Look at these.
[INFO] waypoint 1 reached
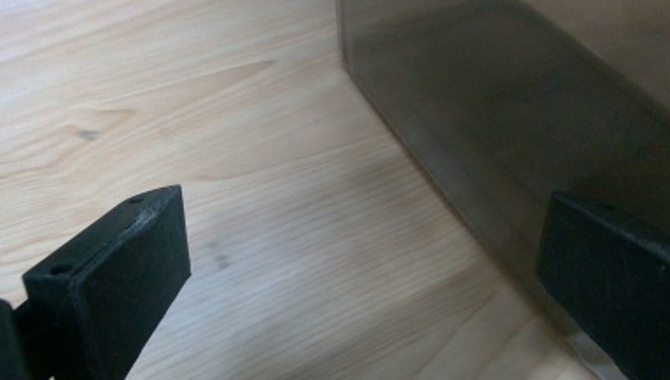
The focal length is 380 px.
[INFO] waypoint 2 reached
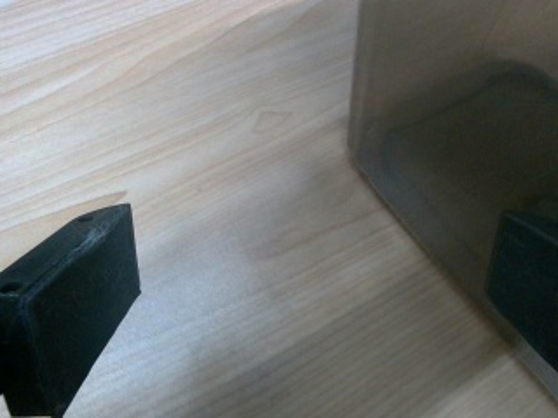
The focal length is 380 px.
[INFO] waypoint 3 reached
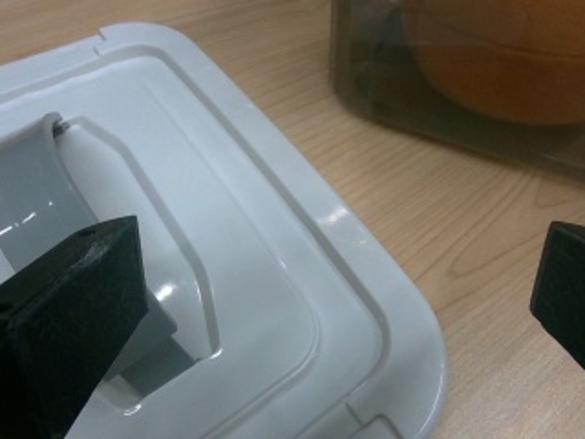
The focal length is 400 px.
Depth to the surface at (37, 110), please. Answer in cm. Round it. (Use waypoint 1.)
approximately 17 cm
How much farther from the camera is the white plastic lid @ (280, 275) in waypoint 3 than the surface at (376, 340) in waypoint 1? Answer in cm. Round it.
3 cm
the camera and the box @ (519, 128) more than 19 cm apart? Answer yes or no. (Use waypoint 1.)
no
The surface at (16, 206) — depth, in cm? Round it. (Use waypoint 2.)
approximately 16 cm
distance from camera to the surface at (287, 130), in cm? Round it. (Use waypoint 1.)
approximately 17 cm
